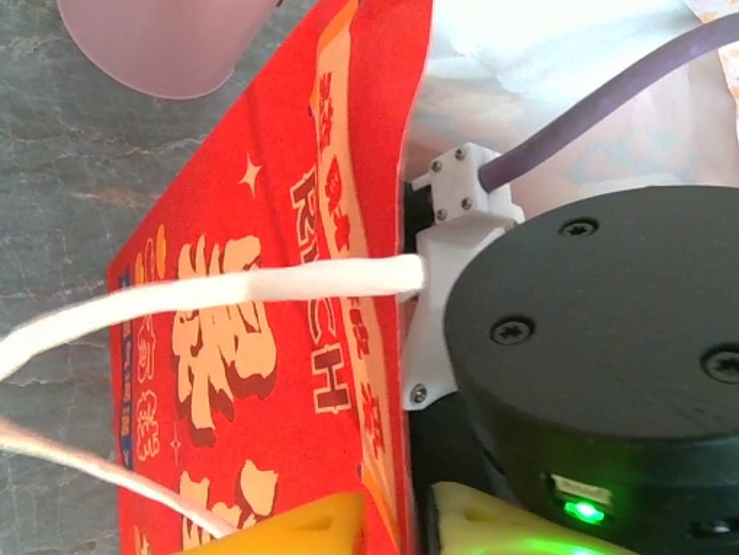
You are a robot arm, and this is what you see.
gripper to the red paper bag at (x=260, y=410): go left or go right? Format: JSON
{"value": "left"}

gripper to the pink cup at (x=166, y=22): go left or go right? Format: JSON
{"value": "left"}

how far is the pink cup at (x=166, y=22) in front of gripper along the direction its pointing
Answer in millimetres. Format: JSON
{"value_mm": 249}

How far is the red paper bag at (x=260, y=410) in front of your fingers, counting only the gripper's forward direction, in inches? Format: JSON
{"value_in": 2.1}

